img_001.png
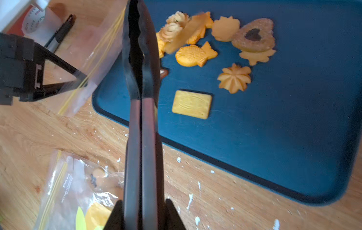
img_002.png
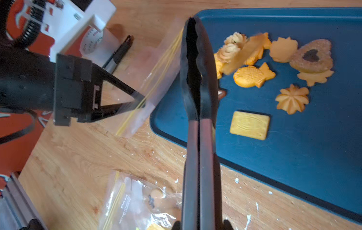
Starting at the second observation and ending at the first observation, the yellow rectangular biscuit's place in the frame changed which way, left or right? left
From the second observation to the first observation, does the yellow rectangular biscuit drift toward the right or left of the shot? left
